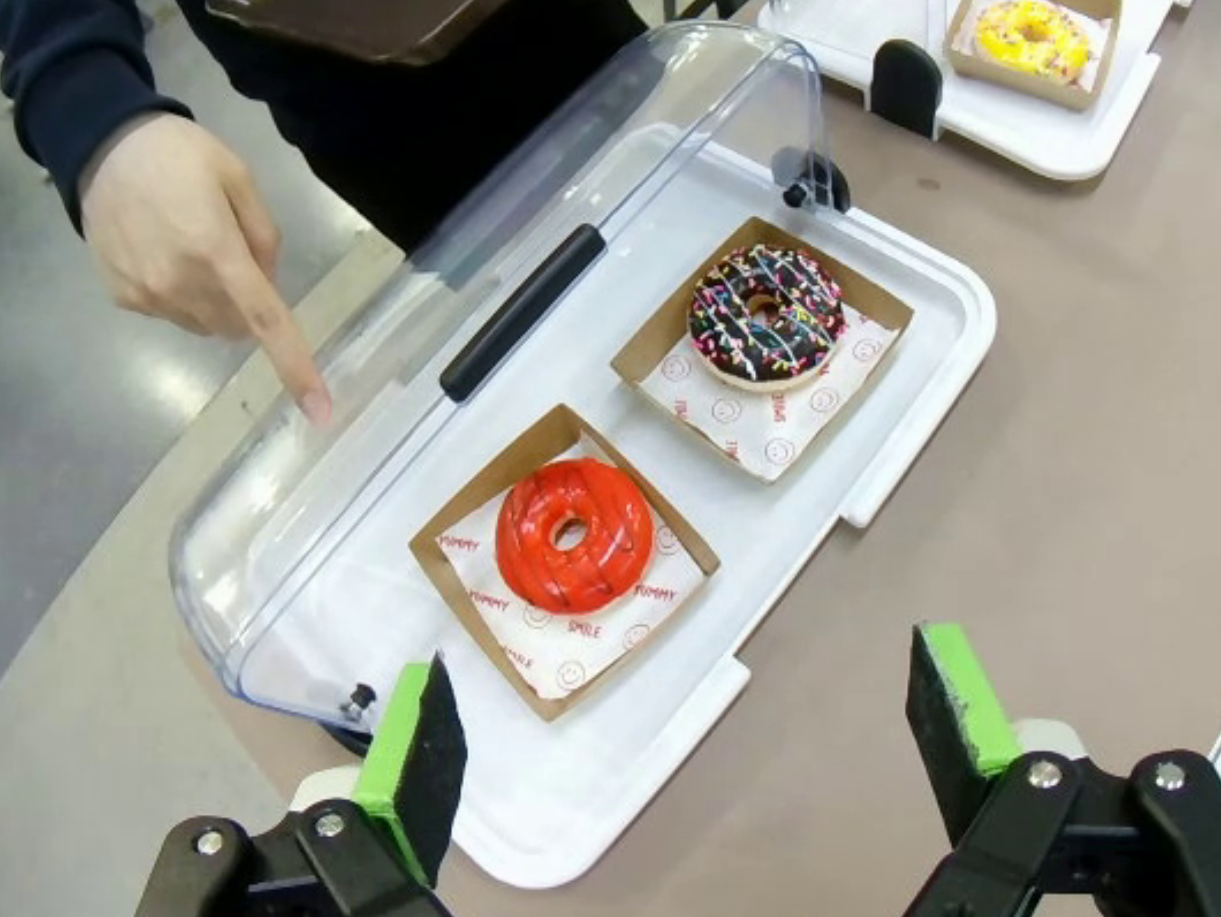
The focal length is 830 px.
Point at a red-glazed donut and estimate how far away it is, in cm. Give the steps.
Location: (563, 579)
Edge pixels: (499, 543), (650, 530)
Size in pixels = sqrt((650 - 499)^2 + (543 - 530)^2) = 152 px
Physical size: about 8.7 cm
Distance = focal length * physical size / size in pixels = 830 * 8.7 / 152 = 47.5 cm
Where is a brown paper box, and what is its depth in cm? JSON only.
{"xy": [865, 296], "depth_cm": 50.3}
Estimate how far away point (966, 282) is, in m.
0.495
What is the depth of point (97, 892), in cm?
129.3
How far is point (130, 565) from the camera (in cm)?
162.8
